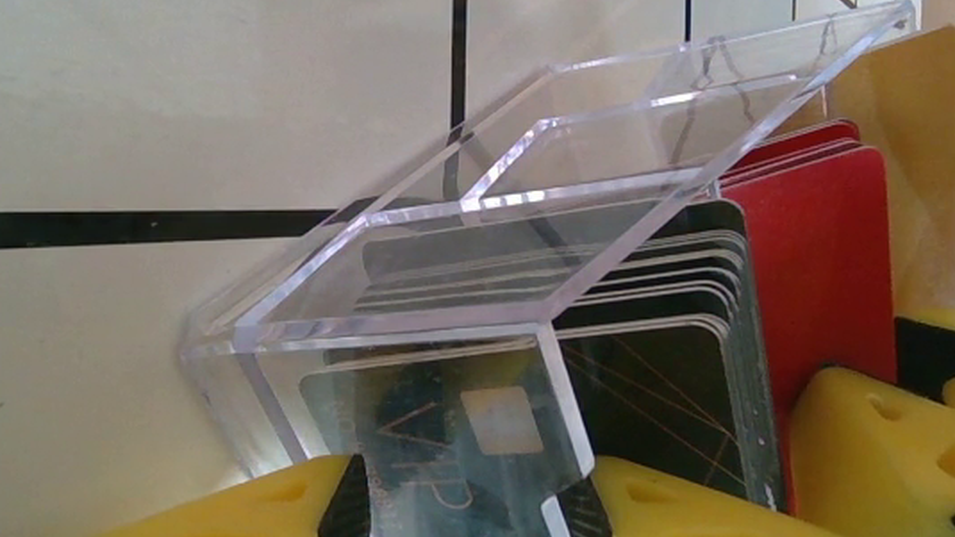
Centering the claw on the cards located at (675, 334) means moving it 23 millimeters right and 26 millimeters up.
